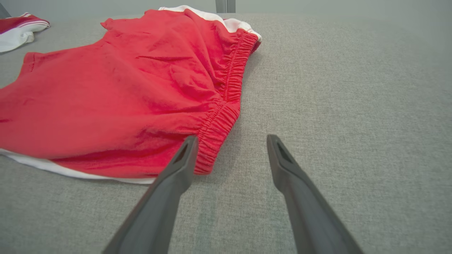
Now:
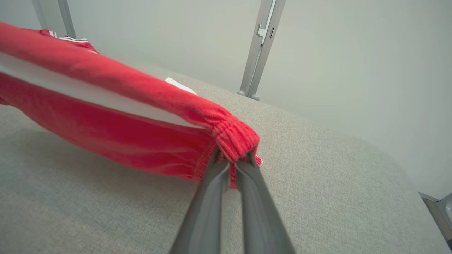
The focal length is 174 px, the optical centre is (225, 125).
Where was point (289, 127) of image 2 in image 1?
[282, 21]
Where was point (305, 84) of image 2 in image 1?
out of view
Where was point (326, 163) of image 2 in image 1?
[332, 38]
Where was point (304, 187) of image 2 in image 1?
[317, 62]
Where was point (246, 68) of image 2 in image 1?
out of view
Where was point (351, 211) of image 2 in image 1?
[373, 69]
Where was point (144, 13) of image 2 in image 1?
out of view
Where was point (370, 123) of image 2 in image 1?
[365, 8]
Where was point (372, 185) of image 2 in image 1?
[386, 46]
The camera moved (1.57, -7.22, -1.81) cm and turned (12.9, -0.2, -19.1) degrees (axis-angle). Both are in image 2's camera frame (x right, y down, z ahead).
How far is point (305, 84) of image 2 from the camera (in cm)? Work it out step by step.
In image 1: out of view, so can't triangulate
Depth by eye ≈ 59.4 cm
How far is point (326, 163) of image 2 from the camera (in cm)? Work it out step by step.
In image 1: (332, 38)
Lens distortion: small
With the camera's turn undone = (332, 38) rotated by (-12.9, 0.2, 19.1) degrees = (342, 118)
Shift in y = 118 − 163 = -45 px
Pixels from centre = 118 − 125 = -7 px
Depth = (focal length × move down − pixels from centre × move ahead) / shift = (174 × (-7.22) − (-7) × (-1.81)) / (-45) = (-1256.28 − 12.67) / (-45) = -1268.95 / (-45) = 28.2 cm
